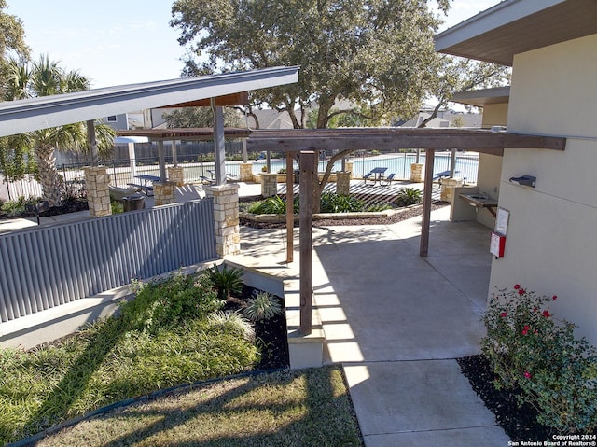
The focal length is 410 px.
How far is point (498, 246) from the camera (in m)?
5.945
